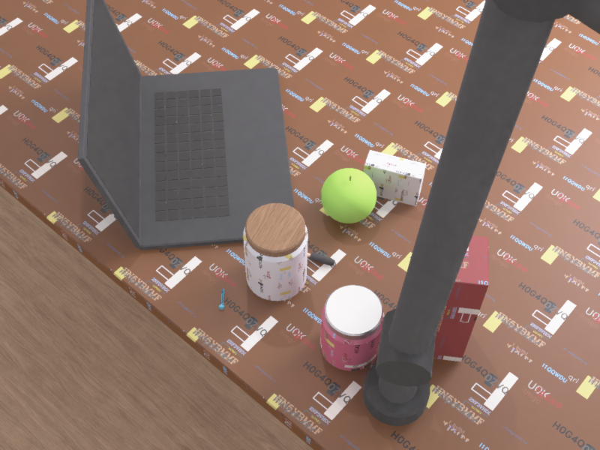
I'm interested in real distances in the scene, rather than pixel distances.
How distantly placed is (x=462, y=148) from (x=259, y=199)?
0.65m

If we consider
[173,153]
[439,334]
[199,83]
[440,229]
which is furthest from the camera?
[199,83]

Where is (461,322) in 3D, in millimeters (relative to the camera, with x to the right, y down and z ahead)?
(205, 124, 1112)

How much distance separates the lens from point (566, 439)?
44.76 inches

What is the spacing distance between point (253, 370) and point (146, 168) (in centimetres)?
38.3

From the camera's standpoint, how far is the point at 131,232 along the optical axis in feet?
4.12

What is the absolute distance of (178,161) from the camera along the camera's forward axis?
1379 millimetres

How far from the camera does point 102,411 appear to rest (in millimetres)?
1989

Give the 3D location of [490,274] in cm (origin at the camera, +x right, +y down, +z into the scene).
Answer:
(27.8, 7.2, 128.0)

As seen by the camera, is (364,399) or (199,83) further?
(199,83)

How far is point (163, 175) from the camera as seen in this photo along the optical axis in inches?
53.59

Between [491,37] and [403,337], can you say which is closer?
[491,37]

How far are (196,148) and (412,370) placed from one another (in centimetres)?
55.6

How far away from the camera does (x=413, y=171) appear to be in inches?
51.21

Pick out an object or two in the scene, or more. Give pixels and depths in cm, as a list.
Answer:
- plug (321, 259): 127.9 cm
- jar (351, 328): 111.2 cm

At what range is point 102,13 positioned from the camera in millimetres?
1322

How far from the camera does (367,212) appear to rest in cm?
129.1

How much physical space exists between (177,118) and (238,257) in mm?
285
